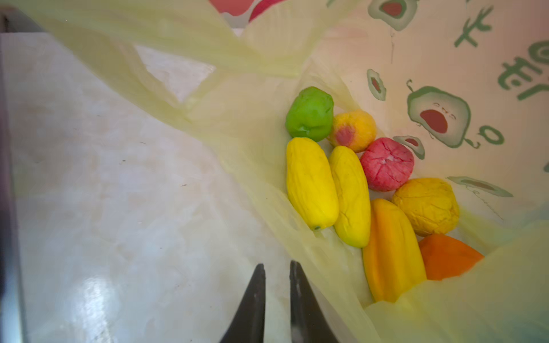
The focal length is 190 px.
1. The long yellow fruit @ (391, 255) on the left side of the tool? Answer yes or no.
No
2. How far ahead of your fingertips is the long yellow fruit @ (391, 255), counting only the way the gripper faces? Use a full sentence.
Projected onto the approach axis, the distance from the fingertips to the long yellow fruit @ (391, 255) comes to 81 millimeters.
